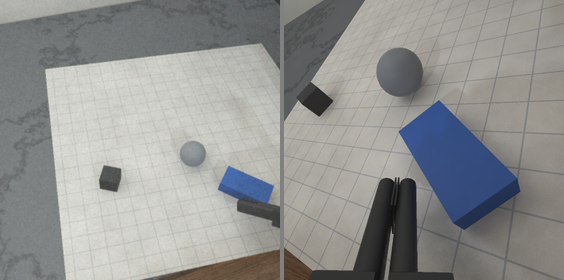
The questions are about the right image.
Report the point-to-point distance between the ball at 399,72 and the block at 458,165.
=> Best guess: 9.4 cm.
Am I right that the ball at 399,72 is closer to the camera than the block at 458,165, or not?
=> No
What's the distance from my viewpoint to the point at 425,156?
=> Somewhere near 12.8 cm.
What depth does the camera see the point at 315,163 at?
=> It's roughly 20.9 cm from the lens.
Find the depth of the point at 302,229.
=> I'd estimate 16.9 cm.
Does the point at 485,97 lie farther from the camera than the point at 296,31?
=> No
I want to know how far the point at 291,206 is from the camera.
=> Maybe 19.1 cm.
